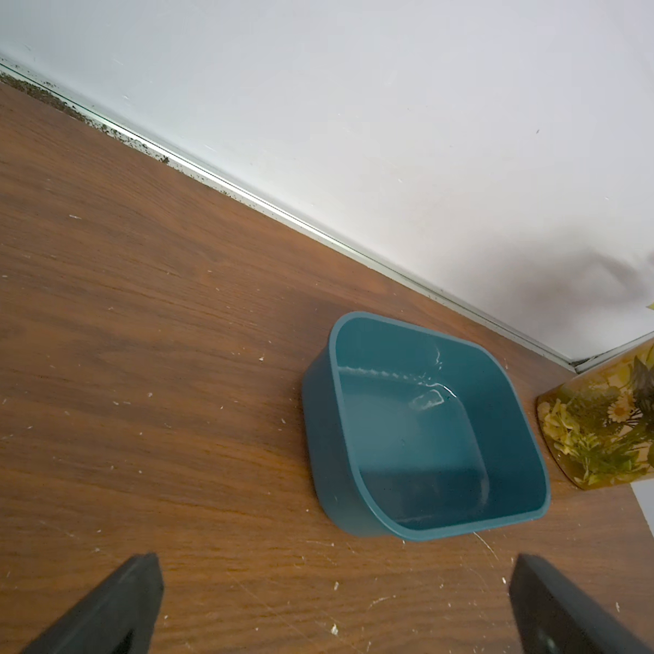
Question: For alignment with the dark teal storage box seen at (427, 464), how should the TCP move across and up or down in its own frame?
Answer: The gripper should go 9.8 centimetres to the right and 16.6 centimetres down.

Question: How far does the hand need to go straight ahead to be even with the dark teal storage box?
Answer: Roughly 21.3 centimetres.

